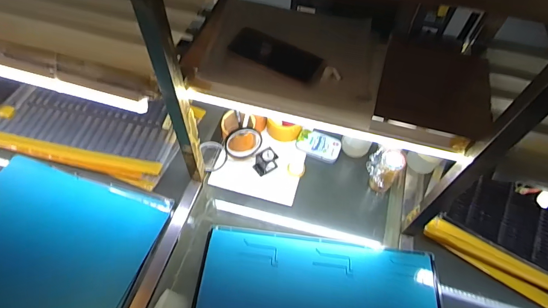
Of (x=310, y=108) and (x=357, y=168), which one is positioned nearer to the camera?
(x=310, y=108)

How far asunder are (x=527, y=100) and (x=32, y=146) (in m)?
1.07

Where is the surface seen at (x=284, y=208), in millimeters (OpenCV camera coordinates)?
(25, 134, 823)

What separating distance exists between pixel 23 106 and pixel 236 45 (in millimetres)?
754

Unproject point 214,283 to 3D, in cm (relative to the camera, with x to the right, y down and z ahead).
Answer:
(-12.6, 27.6, 70.4)

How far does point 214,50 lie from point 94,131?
50.9 cm

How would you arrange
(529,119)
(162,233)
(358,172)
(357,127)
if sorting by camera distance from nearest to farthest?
(529,119)
(357,127)
(162,233)
(358,172)

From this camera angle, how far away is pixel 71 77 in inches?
23.66

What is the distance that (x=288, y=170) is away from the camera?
0.86 meters

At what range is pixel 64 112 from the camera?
951 mm

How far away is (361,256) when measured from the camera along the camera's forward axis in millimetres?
746

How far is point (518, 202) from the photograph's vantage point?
0.81 m

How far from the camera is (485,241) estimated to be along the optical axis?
0.78 meters

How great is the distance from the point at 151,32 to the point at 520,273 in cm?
89.5

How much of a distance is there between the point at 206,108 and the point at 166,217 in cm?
35.2

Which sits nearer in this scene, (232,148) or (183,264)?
(183,264)

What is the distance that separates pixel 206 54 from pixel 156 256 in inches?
17.47

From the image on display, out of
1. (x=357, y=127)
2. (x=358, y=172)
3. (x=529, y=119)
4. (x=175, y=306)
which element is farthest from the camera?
(x=358, y=172)

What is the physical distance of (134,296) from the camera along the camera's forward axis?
0.68 meters

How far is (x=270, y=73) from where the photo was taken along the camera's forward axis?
1.954 feet

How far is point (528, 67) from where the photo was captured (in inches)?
21.84

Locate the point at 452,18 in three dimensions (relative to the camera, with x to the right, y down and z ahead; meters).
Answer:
(0.955, -0.724, 1.836)
